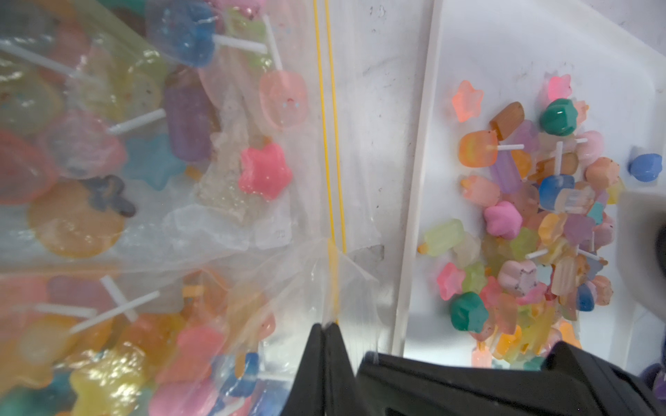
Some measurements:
> need to line the fingers up with the ziploc bag near (167, 343), which way, left or right?
left
> need to line the fingers up with the white tray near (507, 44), which way, left or right?
right
> How far must I push the gripper forward so the fingertips line up with the white tray?
0.116 m
